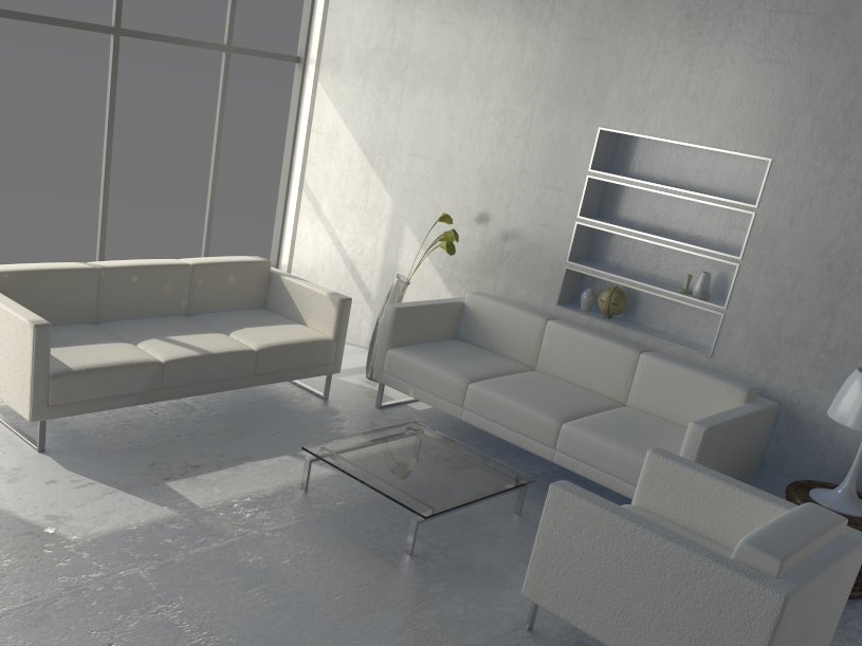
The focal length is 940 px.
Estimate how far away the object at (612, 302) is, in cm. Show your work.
Edge pixels: (611, 286), (611, 317)
Real size: about 17.3 cm
Apparent size = 317 - 286 = 31 px
Distance = focal length * real size / apparent size = 940 * 17.3 / 31 = 524.6 cm
